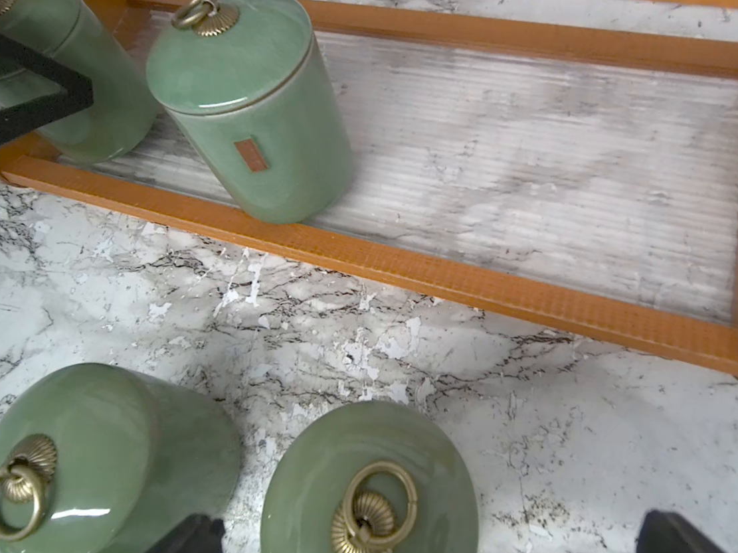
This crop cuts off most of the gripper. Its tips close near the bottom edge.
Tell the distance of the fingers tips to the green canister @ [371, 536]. Roughly 4.3 centimeters.
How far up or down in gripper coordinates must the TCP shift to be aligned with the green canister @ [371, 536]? 3.2 centimeters down.
